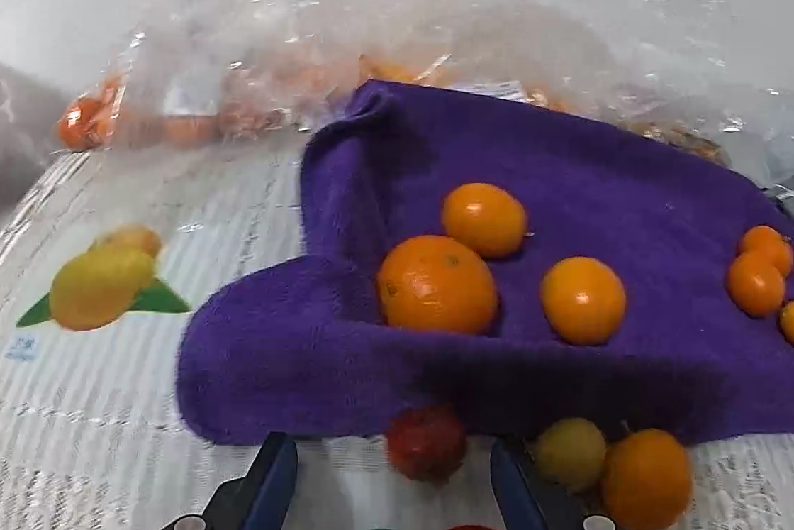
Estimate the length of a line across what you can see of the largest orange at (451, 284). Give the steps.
True span ≈ 4.0 cm
Edges: (376, 278), (496, 288)
Span in pixels = sqrt((496 - 376)^2 + (288 - 278)^2) = 120 px
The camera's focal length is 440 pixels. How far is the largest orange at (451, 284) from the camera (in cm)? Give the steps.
Depth = focal length * true span / span in pixels = 440 * 4.0 / 120 = 14.7 cm
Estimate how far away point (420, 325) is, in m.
0.134
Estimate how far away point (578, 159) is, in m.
0.259
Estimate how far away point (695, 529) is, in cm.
11.8
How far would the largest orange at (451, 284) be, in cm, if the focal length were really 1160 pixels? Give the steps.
Depth = focal length * true span / span in pixels = 1160 * 4.0 / 120 = 38.7 cm
